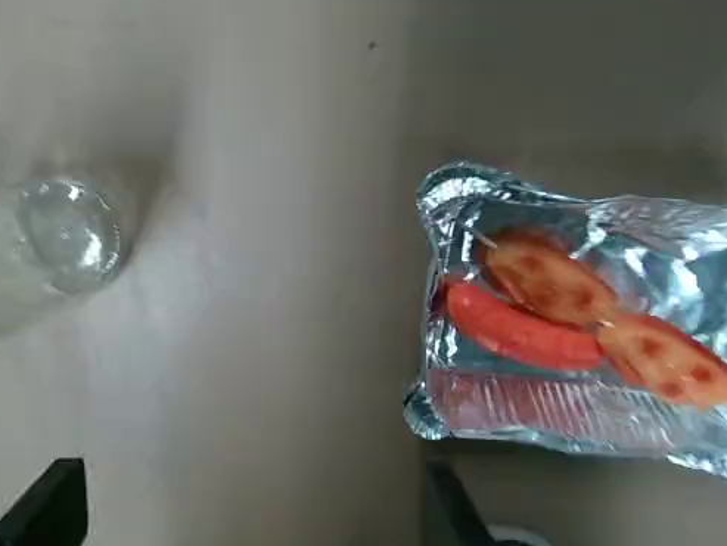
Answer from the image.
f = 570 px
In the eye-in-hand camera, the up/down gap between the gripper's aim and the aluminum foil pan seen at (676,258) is 0.042 m up.
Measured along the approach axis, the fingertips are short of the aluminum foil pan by 0.187 m.
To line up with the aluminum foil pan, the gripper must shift right.
